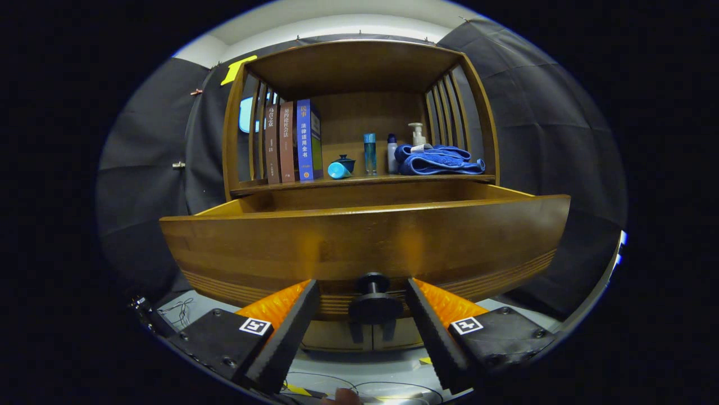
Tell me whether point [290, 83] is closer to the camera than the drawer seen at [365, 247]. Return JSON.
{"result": false}
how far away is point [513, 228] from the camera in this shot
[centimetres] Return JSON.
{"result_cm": 13.0}
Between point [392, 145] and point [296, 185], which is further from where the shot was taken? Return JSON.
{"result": "point [392, 145]"}
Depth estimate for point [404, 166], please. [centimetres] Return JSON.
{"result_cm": 36.4}
